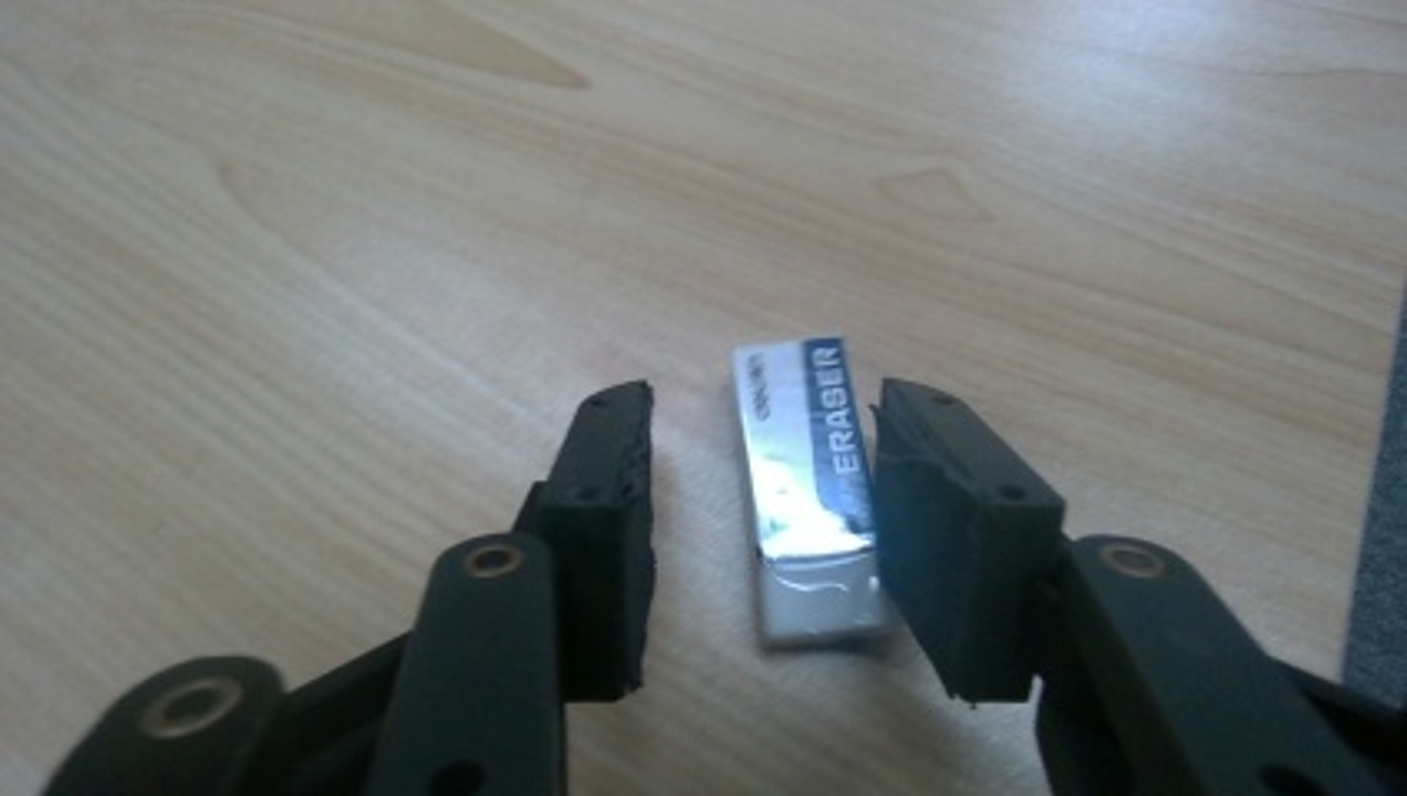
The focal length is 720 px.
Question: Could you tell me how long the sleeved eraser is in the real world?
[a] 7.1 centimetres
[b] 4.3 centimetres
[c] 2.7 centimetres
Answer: b

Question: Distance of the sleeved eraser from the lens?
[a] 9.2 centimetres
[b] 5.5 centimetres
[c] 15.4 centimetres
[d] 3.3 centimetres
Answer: a

